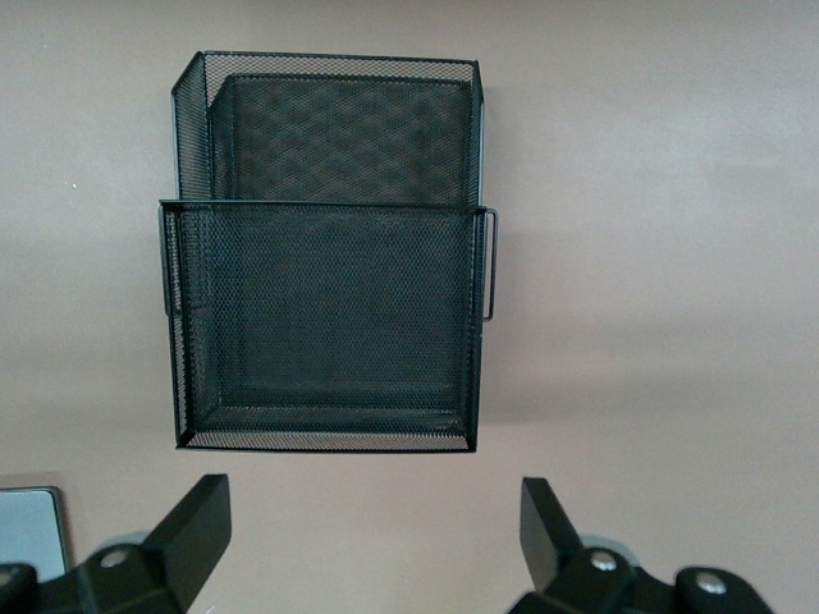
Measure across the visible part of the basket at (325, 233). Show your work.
Real size: about 36.5 cm
Edges: (323, 451), (331, 57)
Size in pixels = sqrt((331 - 323)^2 + (451 - 57)^2) = 394 px
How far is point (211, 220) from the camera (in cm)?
44.7
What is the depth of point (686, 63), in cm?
50.2
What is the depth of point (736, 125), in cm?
51.3
